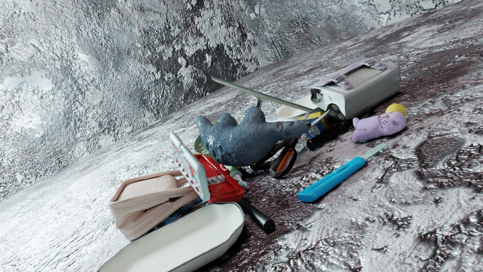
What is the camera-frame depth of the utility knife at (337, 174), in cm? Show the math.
Edges: (299, 199), (386, 144)
Physical size parallel to the image plane ≈ 18.1 cm
Apparent size = √((386 - 299)² + (199 - 144)²) = 103 px
Focal length ≈ 350 px
Distance from the camera = focal length × physical size / apparent size = 350 × 18.1 / 103 = 61.5 cm
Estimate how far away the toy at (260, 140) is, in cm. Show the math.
Edges: (202, 144), (311, 124)
Physical size parallel to the image plane ≈ 25.8 cm
Apparent size = √((311 - 202)² + (144 - 124)²) = 111 px
Distance from the camera = focal length × physical size / apparent size = 350 × 25.8 / 111 = 81.4 cm
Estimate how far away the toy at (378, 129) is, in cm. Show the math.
Edges: (353, 131), (406, 123)
Physical size parallel to the image plane ≈ 10.9 cm
Apparent size = √((406 - 353)² + (131 - 123)²) = 54 px
Distance from the camera = focal length × physical size / apparent size = 350 × 10.9 / 54 = 70.6 cm
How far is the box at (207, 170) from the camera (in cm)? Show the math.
Edges: (172, 132), (228, 201)
Physical size parallel to the image plane ≈ 18.6 cm
Apparent size = √((228 - 172)² + (201 - 132)²) = 89 px
Distance from the camera = focal length × physical size / apparent size = 350 × 18.6 / 89 = 73.1 cm
